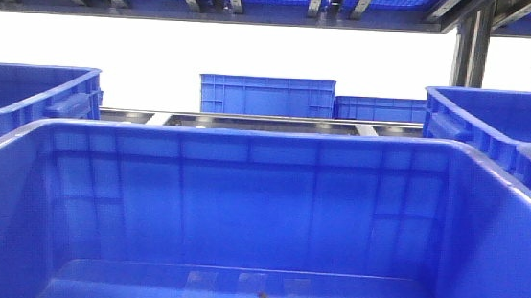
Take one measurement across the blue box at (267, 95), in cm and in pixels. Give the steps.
Actual size ≈ 41.2 cm
Edges: (201, 92), (332, 99)
Size in the image = √((332 − 201)² + (99 − 92)²) = 131 px
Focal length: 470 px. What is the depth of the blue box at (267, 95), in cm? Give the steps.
Depth = focal length × actual size / size in the image = 470 × 41.2 / 131 = 147.8 cm
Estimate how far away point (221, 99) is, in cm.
148.0
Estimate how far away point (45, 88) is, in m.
0.793
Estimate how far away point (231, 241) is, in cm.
51.4
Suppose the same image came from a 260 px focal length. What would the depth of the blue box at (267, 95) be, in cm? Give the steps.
Depth = focal length × actual size / size in the image = 260 × 41.2 / 131 = 81.8 cm
